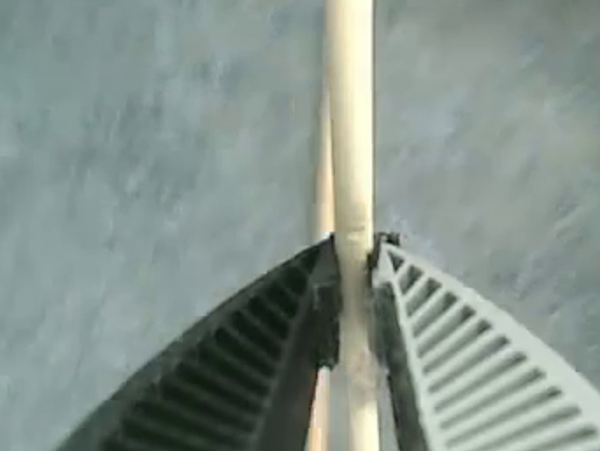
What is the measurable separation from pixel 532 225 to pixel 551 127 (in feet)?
0.115

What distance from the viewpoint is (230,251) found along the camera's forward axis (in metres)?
0.274

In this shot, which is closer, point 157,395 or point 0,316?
point 157,395

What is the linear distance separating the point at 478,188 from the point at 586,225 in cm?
4.1

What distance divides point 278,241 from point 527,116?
97mm

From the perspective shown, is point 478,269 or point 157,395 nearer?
point 157,395

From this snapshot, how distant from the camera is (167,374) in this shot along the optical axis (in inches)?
4.01

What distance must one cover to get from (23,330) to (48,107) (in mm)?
74

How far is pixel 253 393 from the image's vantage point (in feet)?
0.331

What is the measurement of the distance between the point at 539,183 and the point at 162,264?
13.2cm

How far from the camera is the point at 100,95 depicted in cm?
27.2

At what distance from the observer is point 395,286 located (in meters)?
0.117

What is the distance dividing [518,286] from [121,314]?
0.135m

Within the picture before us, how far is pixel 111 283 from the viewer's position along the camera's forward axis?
0.904 feet

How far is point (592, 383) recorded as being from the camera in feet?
0.897

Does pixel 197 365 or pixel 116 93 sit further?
pixel 116 93

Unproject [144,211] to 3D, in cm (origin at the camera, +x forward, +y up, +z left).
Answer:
(27.4, 0.5, 5.2)

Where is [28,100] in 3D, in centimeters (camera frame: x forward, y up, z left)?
(27.3, 4.2, 9.0)

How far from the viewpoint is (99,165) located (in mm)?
274

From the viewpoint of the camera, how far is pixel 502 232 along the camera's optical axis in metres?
0.271

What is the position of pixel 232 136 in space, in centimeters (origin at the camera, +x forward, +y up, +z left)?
(27.2, 3.1, 2.3)
